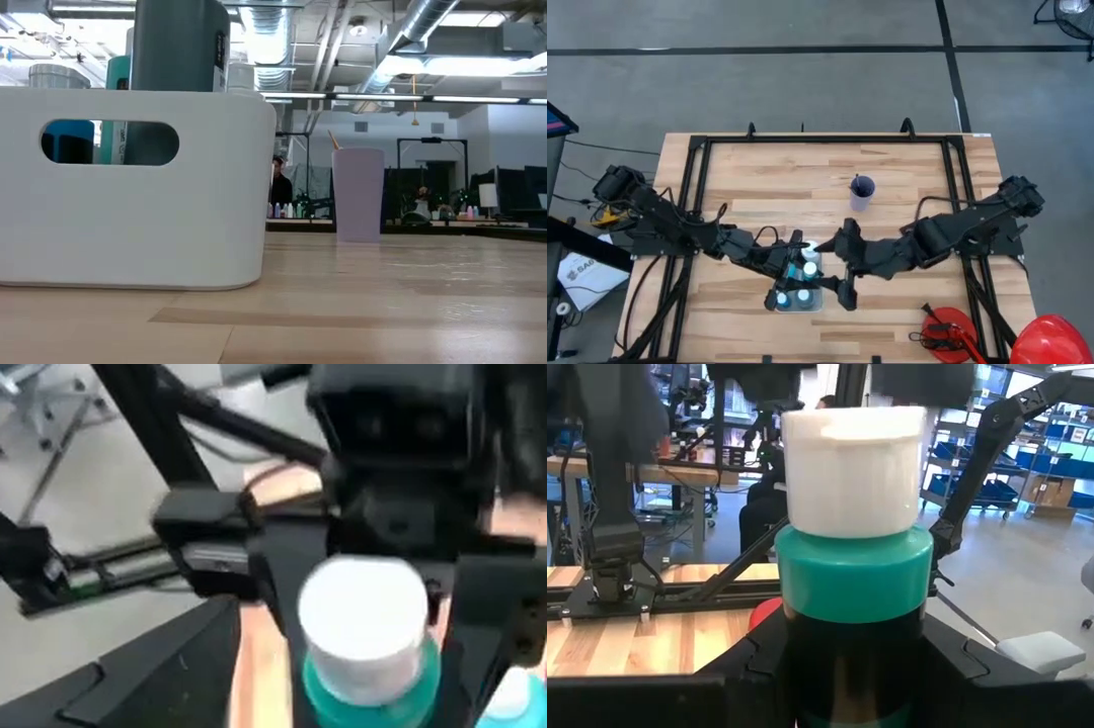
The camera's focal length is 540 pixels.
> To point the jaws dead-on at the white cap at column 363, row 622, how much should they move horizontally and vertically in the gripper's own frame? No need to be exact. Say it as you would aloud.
Nine millimetres left, zero millimetres down.
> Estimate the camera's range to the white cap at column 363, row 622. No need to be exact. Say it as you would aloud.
One hundred ten millimetres.
